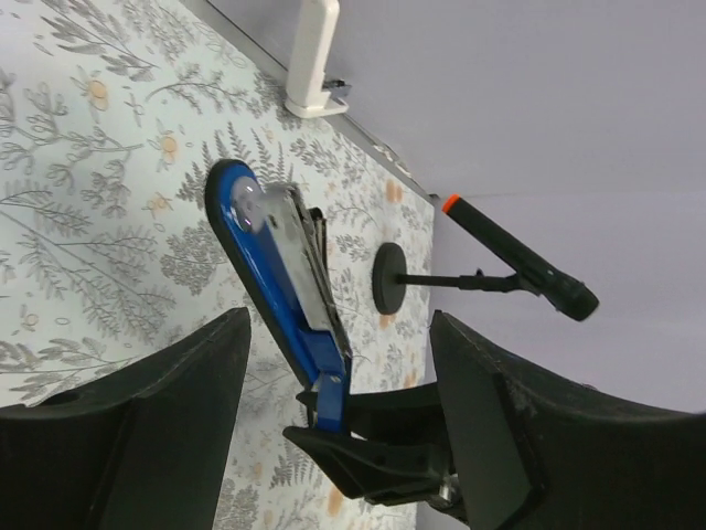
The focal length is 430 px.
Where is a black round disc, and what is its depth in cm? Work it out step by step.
Pixel: (391, 262)
Opposite edges: (389, 242), (389, 314)
Size in the image = 314 - 242 = 72 px
Real size ≈ 11.1 cm
Distance from the camera = focal length · real size / size in the image = 430 · 11.1 / 72 = 66.3 cm
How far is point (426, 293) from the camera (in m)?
0.889
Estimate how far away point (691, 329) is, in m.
0.749
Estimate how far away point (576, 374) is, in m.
0.820
